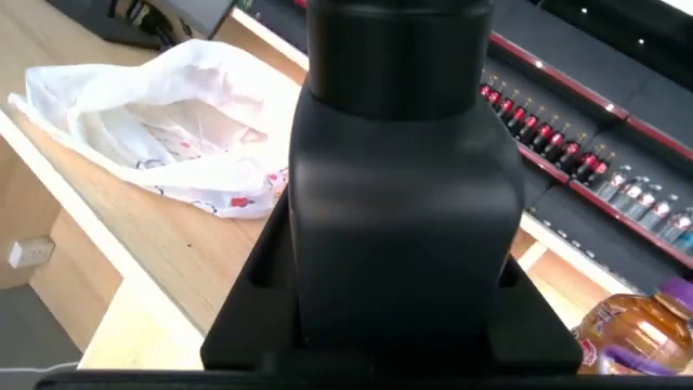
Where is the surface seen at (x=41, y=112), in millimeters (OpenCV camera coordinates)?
(-318, -87, 367)

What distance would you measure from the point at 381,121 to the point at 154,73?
0.534 meters

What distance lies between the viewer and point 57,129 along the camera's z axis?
1.203 ft

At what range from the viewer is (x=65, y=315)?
117.1cm

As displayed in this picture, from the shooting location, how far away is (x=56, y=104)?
1.294 feet

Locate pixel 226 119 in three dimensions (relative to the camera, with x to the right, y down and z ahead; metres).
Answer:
(-0.204, -0.130, 0.609)

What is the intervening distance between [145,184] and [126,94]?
6.53 inches

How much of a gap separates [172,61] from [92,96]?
128 mm

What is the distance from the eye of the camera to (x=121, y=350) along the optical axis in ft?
0.994

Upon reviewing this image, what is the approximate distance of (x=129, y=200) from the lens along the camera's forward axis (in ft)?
1.176

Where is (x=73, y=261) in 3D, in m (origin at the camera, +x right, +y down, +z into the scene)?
(-0.894, 0.218, 1.153)

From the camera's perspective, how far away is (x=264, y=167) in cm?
41.4

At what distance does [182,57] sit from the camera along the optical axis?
514mm

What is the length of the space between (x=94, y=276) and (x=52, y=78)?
36.67 inches

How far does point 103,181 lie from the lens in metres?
0.360

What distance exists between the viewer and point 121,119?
461 mm
